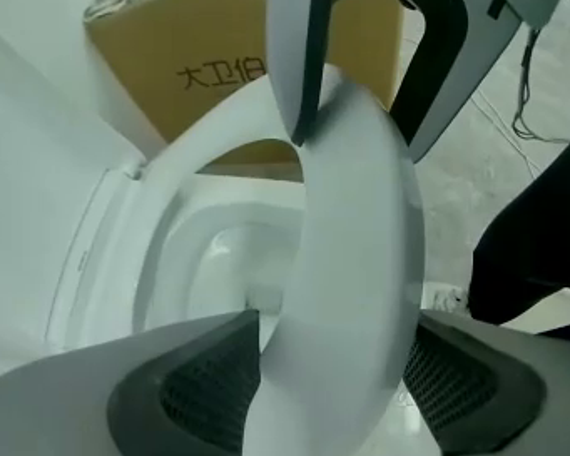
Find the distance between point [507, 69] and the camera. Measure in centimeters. 84.9 cm
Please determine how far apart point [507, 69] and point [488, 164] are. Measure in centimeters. 74.2 cm
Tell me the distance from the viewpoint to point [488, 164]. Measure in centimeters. 72.7 cm
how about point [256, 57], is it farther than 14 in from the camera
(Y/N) Y
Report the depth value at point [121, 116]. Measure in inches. 26.9 in
